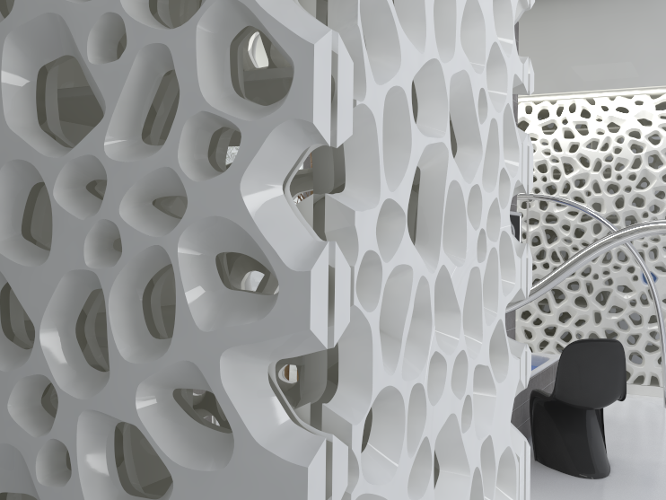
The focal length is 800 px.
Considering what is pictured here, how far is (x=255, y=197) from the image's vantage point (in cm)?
111

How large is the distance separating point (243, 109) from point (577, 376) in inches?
161

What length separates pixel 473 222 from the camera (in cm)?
173

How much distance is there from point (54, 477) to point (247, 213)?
0.56 metres

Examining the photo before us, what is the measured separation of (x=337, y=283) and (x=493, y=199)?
80cm

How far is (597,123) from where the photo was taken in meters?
8.36

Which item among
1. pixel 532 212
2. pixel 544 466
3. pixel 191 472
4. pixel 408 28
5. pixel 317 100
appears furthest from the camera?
pixel 532 212

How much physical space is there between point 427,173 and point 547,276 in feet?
6.69

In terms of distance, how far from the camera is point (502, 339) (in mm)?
1933

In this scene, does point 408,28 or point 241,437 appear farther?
point 408,28

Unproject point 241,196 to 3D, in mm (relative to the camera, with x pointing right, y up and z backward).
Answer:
(-126, 75, -1100)

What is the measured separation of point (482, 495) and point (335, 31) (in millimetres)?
1127

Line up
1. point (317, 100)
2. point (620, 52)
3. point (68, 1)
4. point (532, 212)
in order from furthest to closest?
point (532, 212) > point (620, 52) > point (68, 1) > point (317, 100)

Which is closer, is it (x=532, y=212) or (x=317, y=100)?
(x=317, y=100)

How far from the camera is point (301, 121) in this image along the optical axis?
1.06m

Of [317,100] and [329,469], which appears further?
[329,469]

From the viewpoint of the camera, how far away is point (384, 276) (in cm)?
127

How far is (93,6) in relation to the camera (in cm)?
122

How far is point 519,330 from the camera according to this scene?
28.7 ft

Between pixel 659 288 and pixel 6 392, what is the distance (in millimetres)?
7805

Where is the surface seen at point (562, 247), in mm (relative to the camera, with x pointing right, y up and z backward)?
(2476, 30, -8539)

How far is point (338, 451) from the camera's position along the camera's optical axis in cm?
113

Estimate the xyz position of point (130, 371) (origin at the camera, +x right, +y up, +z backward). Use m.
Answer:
(-0.30, -0.18, -1.19)
